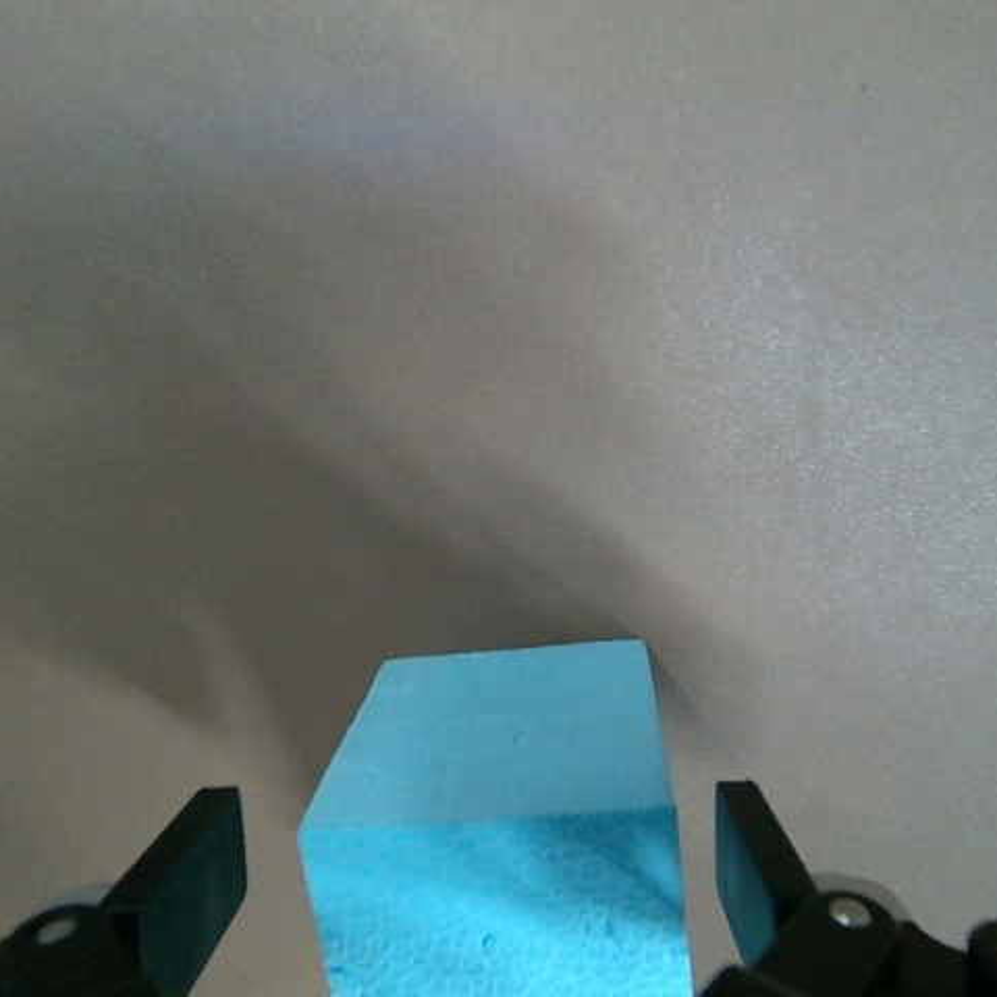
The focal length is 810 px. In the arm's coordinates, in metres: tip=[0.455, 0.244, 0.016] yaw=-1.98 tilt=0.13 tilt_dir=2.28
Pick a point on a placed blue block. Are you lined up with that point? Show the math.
Placed blue block: pixel (491, 829)
Going straight down, the gripper lands at: (481, 794)
Error right in the picture ≈ 0.006 m
Error up in the picture ≈ 0.020 m (as if seen from straight overhead; perspective puts the point's pixel below the landing spot)
Picture right, in the arm's axes = (cos(yaw), sin(yaw)) = (cos(-1.98), sin(-1.98)) = (-0.398, -0.917)
Picture up, in the arm's axes = (-sin(yaw), cos(yaw)) = (0.917, -0.398)
Move = error right · picture right + error up · picture up = 0.006 · (-0.398, -0.917) + 0.020 · (0.917, -0.398) = (0.016, -0.013) m
New position = tip + move = (0.455, 0.244) + (0.016, -0.013) = (0.471, 0.231) m
Distance to move = √(0.016² + (-0.013)²) = 0.021 m
Lined up (within 0.02 m)? 0.021 ≥ 0.02, so no
